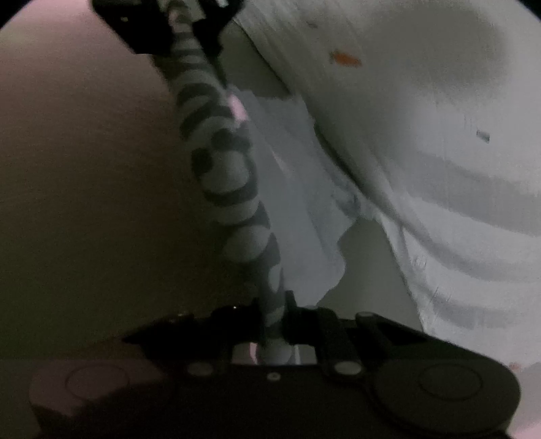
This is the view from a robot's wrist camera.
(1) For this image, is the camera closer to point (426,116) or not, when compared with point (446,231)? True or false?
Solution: True.
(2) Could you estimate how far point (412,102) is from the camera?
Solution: 37.4 cm.
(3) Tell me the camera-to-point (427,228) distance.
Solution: 47.2 cm.
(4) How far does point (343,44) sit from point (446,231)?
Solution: 44.6 cm.
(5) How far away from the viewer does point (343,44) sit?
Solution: 39.7 cm.
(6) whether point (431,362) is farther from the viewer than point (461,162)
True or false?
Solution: False.
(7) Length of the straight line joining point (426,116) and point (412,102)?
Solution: 3.8 cm.
